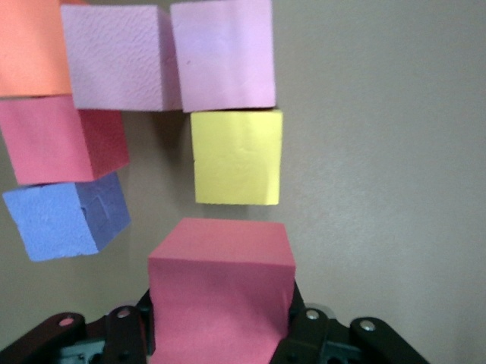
**Question:** Which has the lower depth value, the yellow block near (235, 157) or the red block near (222, 284)?
**Answer:** red block

**Question:** Would a ruler show the yellow block near (235, 157) as wider than 3.9 cm? Write 1 for yes and 0 for no.
**Answer:** 1

**Question:** For the log: distance between the yellow block near (235, 157) and the red block near (222, 284)? Measure in centimeters. No need to be exact.
**Answer:** 10

